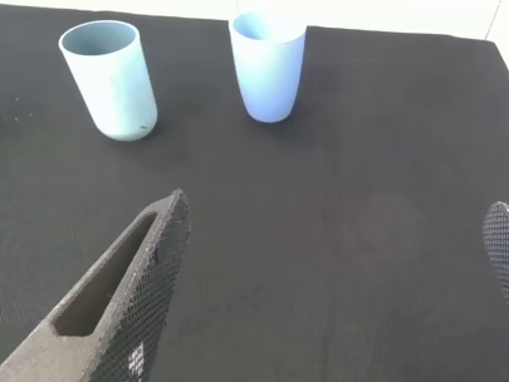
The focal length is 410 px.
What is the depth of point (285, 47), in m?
0.40
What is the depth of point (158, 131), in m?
0.46
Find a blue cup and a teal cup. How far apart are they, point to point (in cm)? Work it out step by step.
Blue cup: pixel (268, 67), depth ≈ 41.3 cm
Teal cup: pixel (109, 78), depth ≈ 37.8 cm
Offset in the image plane ≈ 14.6 cm
Depth offset = 41.3 − 37.8 = 3.5 cm
Distance = √(offset in the image plane² + depth offset²) = √(14.6² + 3.5²) = 15.0 cm
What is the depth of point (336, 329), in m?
0.32
